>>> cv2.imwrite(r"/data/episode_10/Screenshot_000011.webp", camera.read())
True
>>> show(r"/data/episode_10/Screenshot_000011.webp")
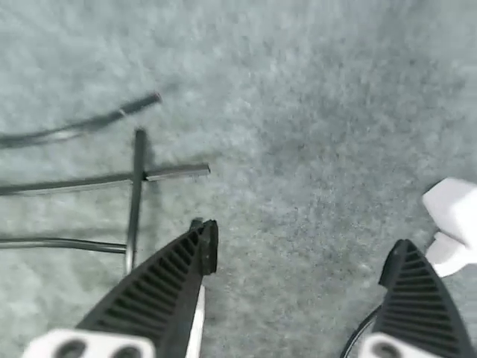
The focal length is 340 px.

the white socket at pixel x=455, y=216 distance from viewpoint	18.1 cm
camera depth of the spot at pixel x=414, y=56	18.7 cm
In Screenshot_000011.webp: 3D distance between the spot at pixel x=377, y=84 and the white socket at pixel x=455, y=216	8.3 cm
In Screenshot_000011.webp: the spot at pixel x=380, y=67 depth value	18.6 cm
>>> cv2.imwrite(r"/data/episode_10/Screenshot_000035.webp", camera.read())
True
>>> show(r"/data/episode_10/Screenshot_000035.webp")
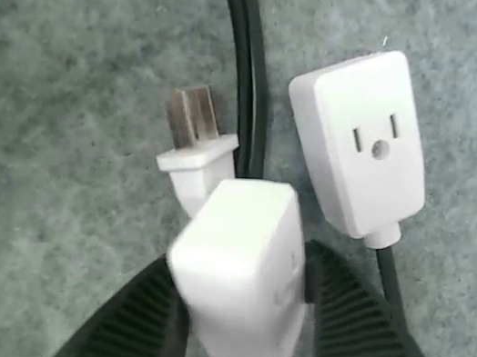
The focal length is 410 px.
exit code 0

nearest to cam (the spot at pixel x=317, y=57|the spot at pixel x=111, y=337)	the spot at pixel x=111, y=337
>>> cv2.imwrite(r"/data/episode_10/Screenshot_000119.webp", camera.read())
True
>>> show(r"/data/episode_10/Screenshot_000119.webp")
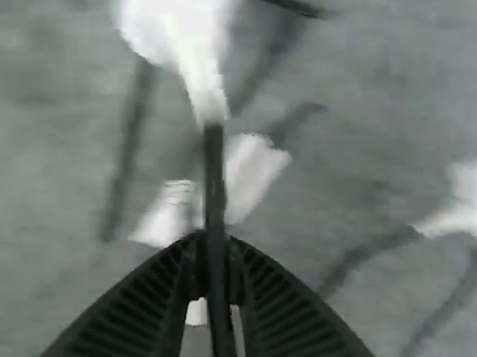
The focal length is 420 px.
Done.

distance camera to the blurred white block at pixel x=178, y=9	23.2 cm
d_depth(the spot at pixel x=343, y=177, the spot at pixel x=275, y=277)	16.2 cm
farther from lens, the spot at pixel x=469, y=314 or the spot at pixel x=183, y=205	the spot at pixel x=469, y=314
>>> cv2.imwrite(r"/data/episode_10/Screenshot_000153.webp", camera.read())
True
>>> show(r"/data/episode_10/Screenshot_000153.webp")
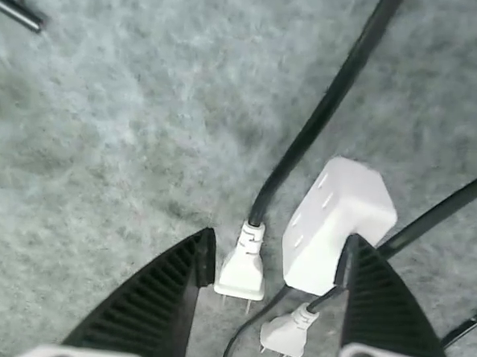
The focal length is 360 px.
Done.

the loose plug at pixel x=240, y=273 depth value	16.1 cm
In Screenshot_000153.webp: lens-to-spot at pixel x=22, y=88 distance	13.2 cm
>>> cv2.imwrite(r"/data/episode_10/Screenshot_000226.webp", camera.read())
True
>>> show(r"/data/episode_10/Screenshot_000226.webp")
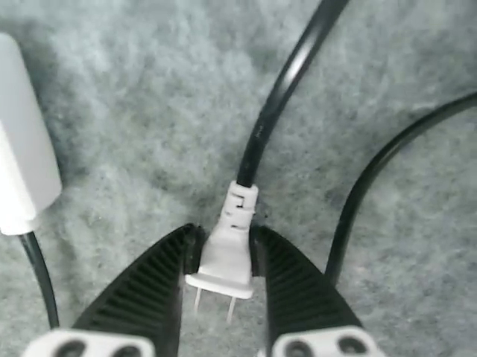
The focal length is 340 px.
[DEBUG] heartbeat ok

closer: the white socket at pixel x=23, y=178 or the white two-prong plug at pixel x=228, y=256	the white socket
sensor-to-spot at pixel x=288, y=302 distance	9.1 cm
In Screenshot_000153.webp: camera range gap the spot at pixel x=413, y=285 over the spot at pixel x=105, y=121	3.1 cm
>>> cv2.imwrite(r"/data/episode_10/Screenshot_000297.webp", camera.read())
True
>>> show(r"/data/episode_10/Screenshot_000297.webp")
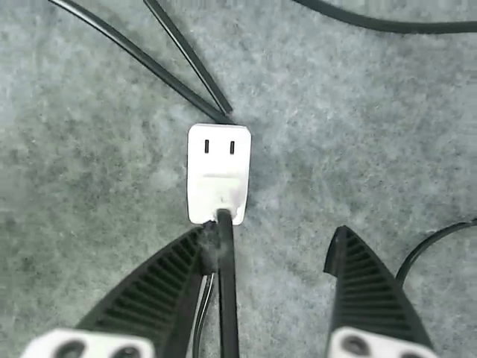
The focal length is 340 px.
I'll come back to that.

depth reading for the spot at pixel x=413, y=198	19.0 cm
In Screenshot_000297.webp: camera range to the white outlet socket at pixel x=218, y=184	16.4 cm
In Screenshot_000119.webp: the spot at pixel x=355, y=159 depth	27.3 cm
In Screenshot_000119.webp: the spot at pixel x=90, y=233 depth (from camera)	23.9 cm
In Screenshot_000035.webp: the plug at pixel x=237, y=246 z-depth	9.7 cm
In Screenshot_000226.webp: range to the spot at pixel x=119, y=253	11.8 cm
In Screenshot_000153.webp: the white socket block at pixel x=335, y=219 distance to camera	12.0 cm
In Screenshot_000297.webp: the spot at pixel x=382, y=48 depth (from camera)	17.8 cm
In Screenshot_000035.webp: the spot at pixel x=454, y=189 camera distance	14.4 cm
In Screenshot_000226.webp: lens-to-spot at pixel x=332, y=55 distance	9.0 cm
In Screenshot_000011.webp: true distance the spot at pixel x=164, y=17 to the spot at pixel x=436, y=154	16.9 cm
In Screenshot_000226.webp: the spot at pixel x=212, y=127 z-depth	9.8 cm
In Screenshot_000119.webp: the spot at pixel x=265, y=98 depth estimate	25.3 cm
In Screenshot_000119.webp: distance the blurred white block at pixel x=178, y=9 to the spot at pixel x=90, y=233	13.2 cm
